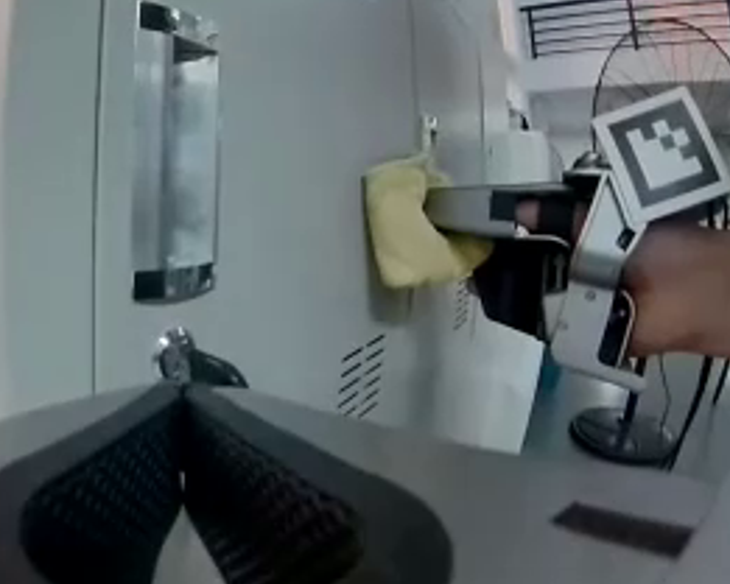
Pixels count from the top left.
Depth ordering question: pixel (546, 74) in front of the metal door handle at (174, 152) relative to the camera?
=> No.
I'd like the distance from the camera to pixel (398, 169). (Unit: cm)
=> 27.9
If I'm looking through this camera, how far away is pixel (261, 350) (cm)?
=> 20.4
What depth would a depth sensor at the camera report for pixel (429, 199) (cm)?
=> 30.9
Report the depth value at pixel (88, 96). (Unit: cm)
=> 9.6
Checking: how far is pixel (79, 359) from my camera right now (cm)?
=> 11.4
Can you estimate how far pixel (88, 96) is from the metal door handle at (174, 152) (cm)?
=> 3.9
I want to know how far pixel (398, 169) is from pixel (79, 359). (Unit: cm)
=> 22.3
